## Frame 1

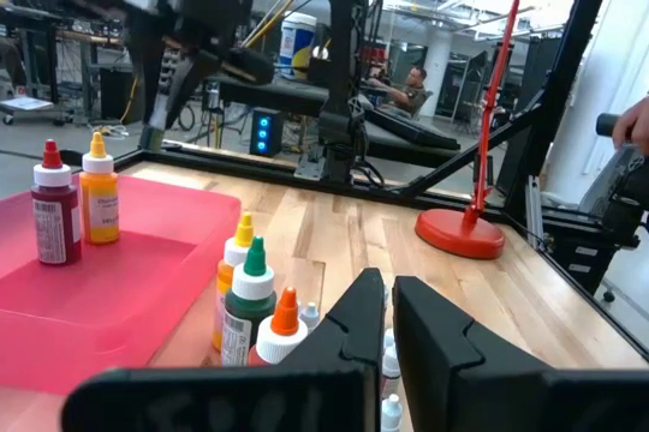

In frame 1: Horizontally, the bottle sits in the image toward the left.
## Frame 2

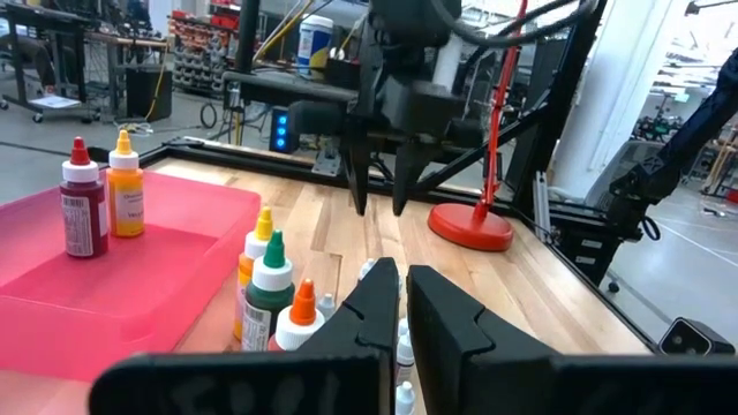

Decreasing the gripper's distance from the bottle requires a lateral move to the left.
